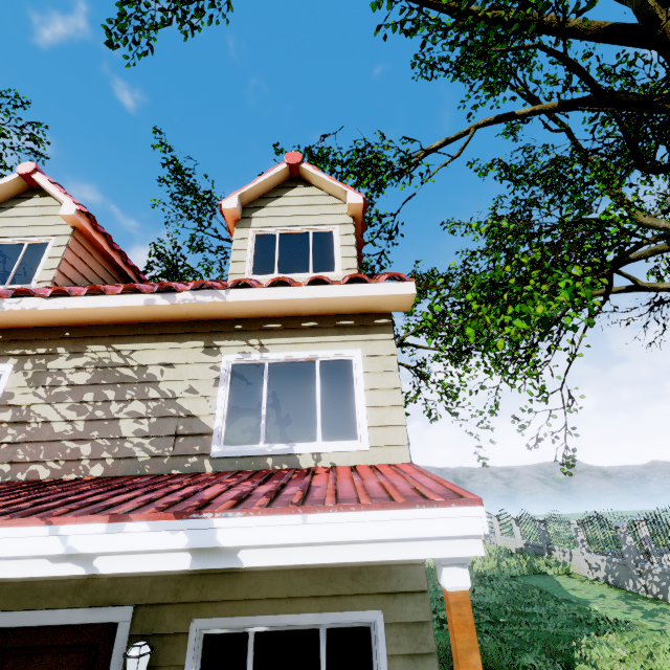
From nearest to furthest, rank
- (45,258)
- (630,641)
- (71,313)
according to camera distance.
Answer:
(71,313), (45,258), (630,641)

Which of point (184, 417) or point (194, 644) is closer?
point (194, 644)

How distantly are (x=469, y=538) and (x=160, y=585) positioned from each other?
11.3 ft

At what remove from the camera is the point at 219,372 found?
4734 millimetres

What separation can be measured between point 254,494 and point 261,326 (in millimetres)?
2788

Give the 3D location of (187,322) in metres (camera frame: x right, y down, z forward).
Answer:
(-2.24, -0.18, 5.11)

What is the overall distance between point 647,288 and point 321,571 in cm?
2470

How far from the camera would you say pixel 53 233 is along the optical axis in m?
5.93

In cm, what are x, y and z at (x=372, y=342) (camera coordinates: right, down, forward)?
(55, 12, 492)

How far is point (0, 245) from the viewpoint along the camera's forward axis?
5.91 meters

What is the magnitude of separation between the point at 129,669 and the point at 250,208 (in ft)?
20.5

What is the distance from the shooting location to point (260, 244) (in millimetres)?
5844

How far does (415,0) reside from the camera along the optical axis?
877 centimetres

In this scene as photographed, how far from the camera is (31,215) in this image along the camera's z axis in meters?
6.14

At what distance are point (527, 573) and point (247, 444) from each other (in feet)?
63.2

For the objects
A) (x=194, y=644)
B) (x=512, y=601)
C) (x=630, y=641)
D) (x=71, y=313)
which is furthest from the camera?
(x=512, y=601)

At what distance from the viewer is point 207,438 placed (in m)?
4.34

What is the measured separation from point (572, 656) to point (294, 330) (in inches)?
404

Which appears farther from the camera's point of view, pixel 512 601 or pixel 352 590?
pixel 512 601

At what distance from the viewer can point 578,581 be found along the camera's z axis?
48.3 ft

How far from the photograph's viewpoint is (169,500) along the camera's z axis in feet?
8.20

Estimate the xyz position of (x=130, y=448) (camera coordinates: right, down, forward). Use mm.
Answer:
(-2616, 1452, 4281)

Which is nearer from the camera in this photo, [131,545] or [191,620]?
[131,545]
